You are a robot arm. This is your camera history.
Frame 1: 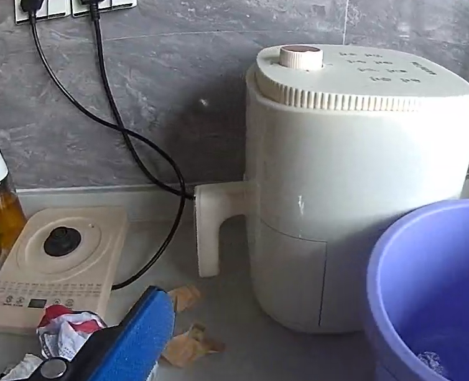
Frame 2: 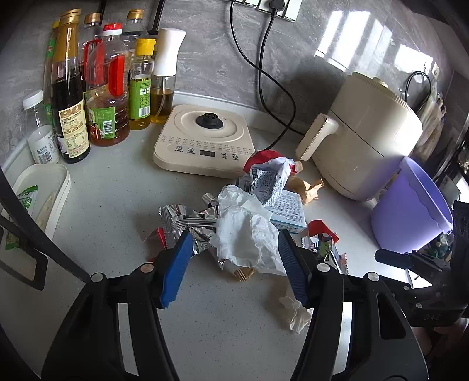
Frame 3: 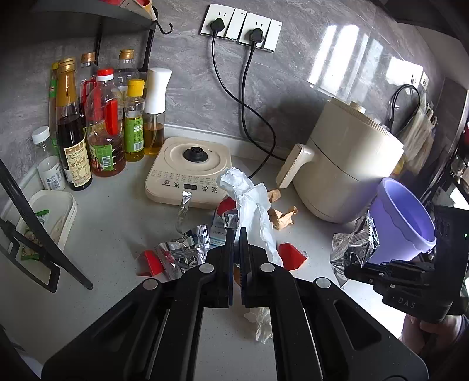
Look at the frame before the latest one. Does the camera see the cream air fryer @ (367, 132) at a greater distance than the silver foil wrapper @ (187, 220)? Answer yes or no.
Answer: yes
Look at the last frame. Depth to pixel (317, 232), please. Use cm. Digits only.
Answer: 35.8
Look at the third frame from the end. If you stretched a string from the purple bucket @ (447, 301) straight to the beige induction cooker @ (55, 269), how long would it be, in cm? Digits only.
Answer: 44.7
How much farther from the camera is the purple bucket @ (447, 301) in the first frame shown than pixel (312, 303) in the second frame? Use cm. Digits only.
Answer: 24.5
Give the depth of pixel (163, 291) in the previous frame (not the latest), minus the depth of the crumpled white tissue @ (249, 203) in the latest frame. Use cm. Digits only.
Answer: -8.6
